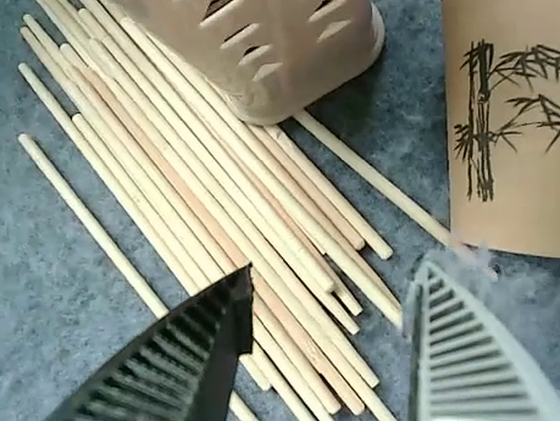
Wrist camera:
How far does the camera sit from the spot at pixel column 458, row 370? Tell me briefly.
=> The depth is 0.093 meters.
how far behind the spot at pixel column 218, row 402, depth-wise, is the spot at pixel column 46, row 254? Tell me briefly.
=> Around 0.155 meters, I think.
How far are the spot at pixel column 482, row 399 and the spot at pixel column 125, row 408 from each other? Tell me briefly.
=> Approximately 0.056 meters.
